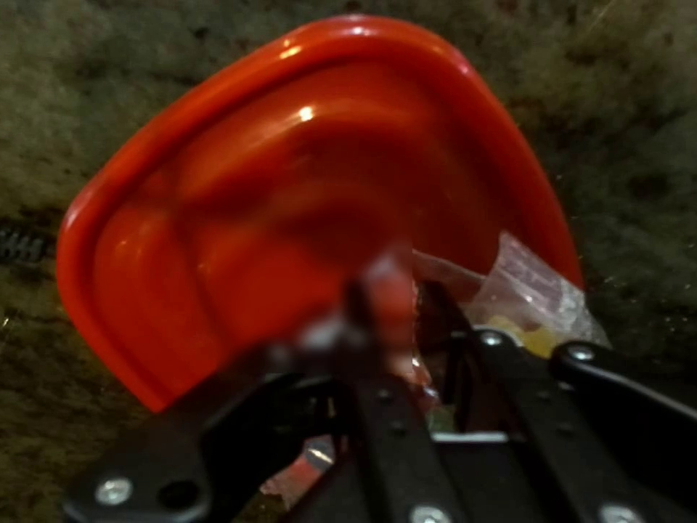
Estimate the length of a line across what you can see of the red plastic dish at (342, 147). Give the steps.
Actual size ≈ 14.5 cm
Opposite edges: (57, 269), (519, 132)
Apparent size = √((519 - 57)² + (269 - 132)²) = 482 px
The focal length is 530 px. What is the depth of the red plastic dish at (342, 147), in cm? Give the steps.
Depth = focal length × actual size / apparent size = 530 × 14.5 / 482 = 15.9 cm
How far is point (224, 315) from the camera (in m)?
0.187
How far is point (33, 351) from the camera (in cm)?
20.8
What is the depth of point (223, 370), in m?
0.115
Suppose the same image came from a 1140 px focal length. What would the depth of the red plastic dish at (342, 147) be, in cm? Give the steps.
Depth = focal length × actual size / apparent size = 1140 × 14.5 / 482 = 34.3 cm
